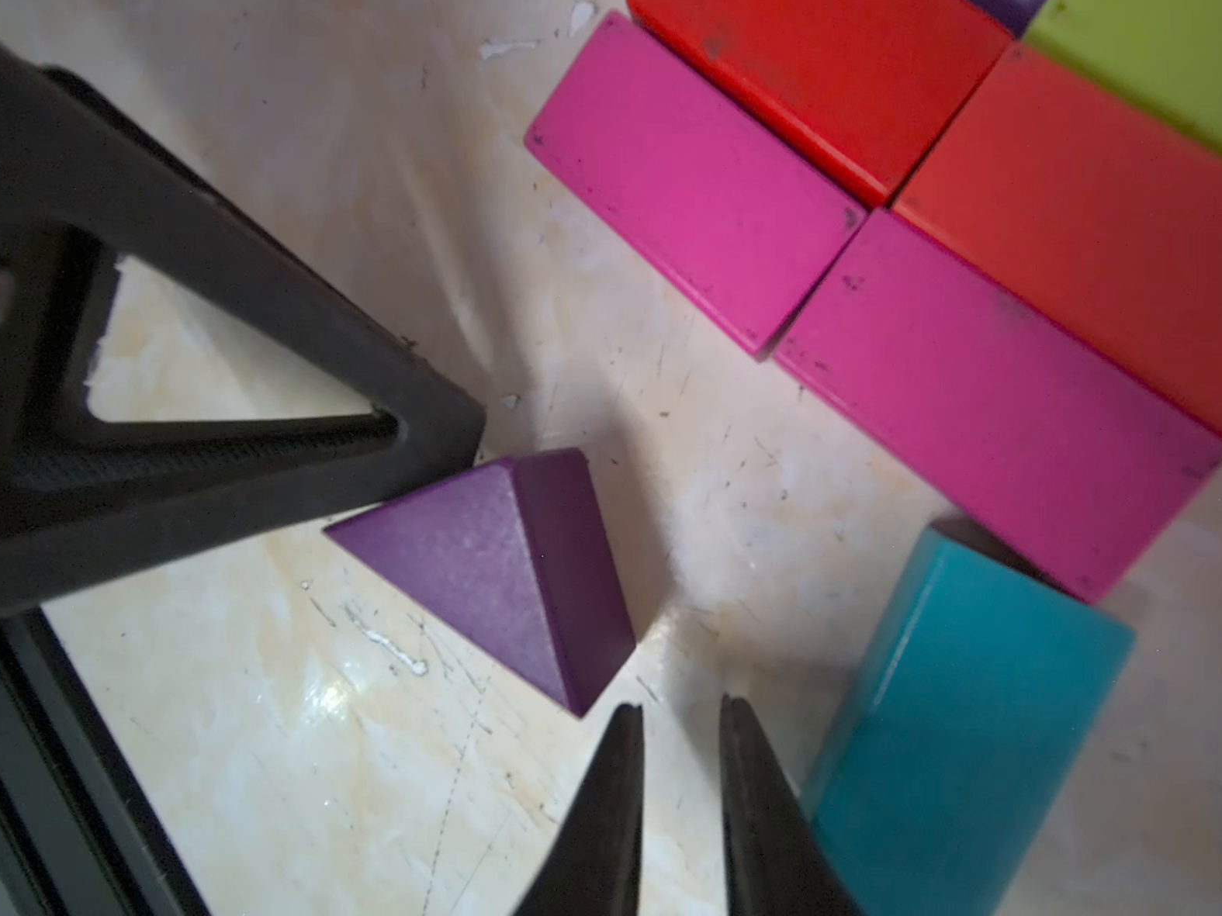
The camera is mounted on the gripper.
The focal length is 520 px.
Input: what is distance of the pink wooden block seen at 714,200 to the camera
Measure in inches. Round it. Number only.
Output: 4
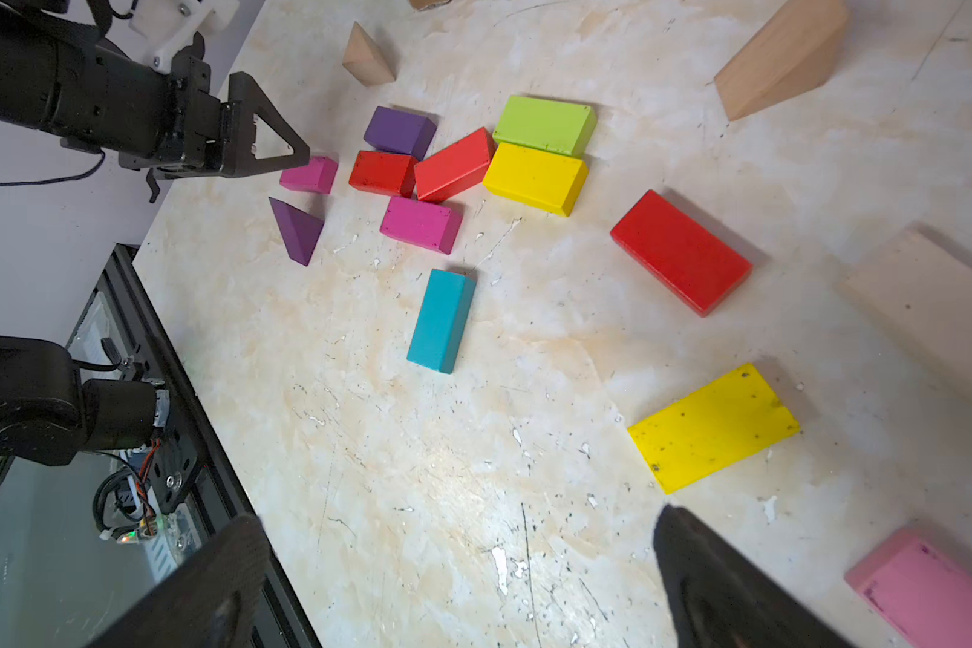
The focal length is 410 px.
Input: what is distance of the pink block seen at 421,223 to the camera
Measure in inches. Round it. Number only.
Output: 12
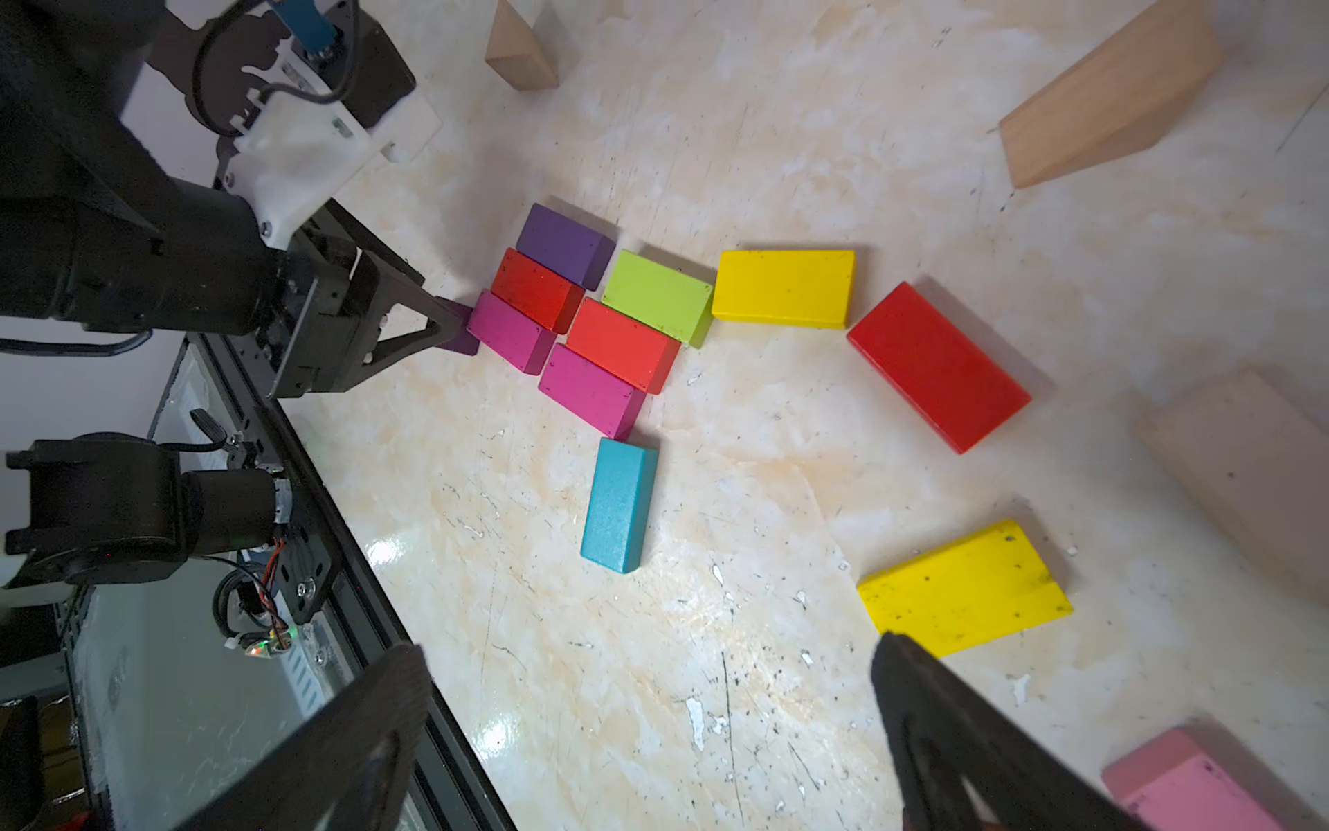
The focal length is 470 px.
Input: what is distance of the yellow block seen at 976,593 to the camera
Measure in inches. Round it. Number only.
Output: 7
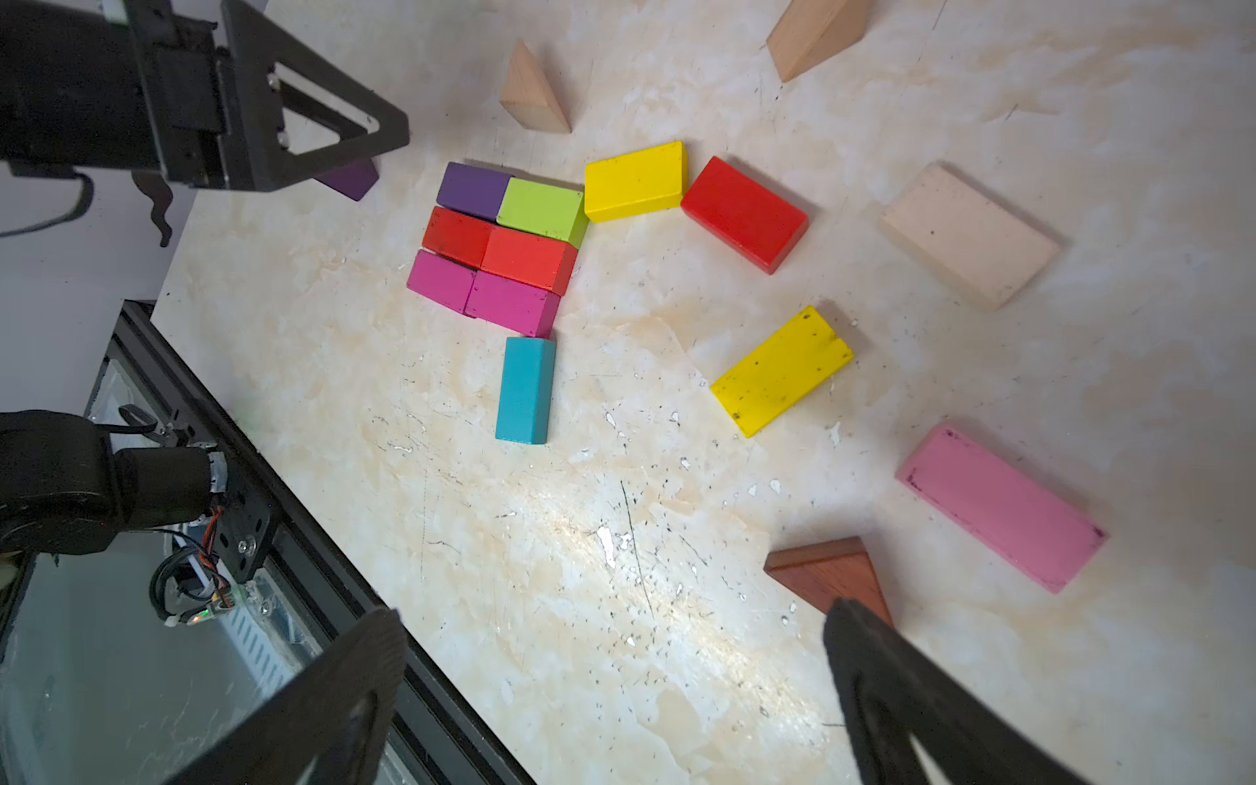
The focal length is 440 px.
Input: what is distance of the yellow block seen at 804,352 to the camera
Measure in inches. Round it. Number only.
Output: 8
